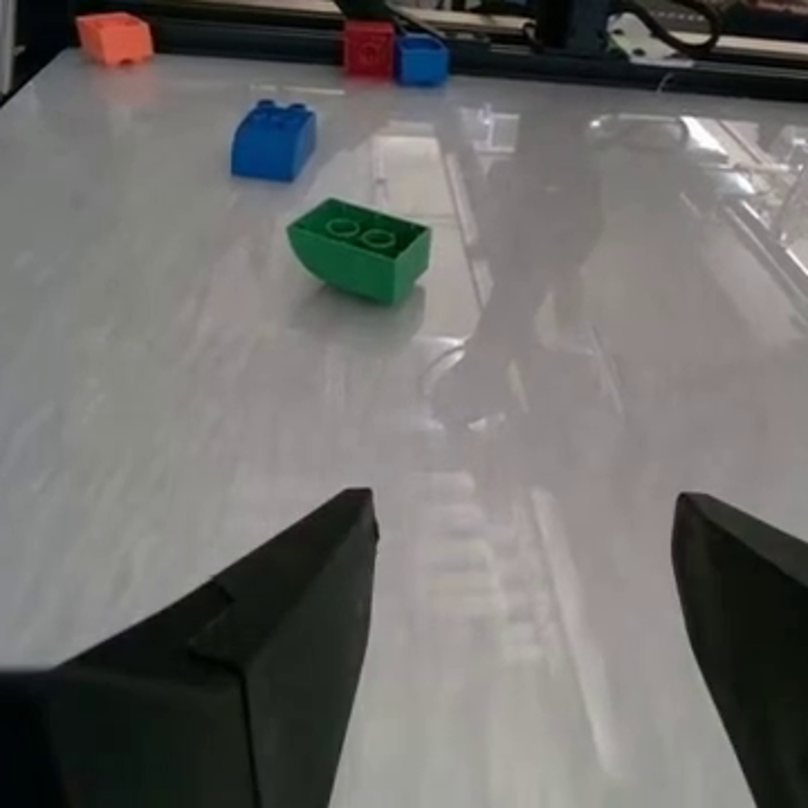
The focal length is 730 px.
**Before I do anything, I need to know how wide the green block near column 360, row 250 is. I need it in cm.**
3.6 centimeters.

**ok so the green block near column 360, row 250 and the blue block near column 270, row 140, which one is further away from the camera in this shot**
The blue block.

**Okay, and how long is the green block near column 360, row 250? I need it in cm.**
5.4 centimeters.

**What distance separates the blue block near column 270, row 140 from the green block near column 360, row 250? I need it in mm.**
117 millimeters.

